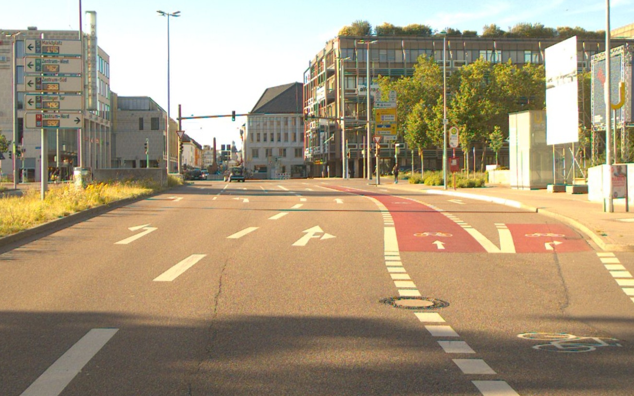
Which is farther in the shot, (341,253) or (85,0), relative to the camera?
(85,0)

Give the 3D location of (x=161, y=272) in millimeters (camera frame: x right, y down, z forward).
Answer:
(-2151, 983, 11610)

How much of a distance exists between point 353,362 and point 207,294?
3.51 m

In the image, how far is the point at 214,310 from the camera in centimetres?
871

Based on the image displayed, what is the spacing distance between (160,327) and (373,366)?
2.27 m

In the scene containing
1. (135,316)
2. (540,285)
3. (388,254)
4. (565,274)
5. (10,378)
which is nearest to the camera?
(10,378)

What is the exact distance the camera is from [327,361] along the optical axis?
6.54 m

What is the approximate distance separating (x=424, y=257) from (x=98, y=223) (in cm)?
933

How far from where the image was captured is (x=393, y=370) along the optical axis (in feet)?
20.9

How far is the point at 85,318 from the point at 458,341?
358 centimetres

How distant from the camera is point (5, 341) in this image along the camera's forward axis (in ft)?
23.1

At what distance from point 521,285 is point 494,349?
3805mm

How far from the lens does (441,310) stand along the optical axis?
899 cm

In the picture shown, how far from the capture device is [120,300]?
9.19 metres

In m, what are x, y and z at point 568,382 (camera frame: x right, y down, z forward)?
(1.81, 1.27, 6.10)

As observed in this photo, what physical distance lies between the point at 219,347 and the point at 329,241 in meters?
8.90

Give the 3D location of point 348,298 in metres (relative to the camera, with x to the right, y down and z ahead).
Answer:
(0.36, 1.09, 9.53)

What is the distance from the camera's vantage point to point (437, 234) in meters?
17.2

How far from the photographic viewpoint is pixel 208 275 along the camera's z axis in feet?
36.5

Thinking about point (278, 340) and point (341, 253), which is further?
point (341, 253)

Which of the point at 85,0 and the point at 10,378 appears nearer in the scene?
the point at 10,378

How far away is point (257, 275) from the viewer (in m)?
11.4

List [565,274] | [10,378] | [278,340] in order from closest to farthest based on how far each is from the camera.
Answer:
1. [10,378]
2. [278,340]
3. [565,274]
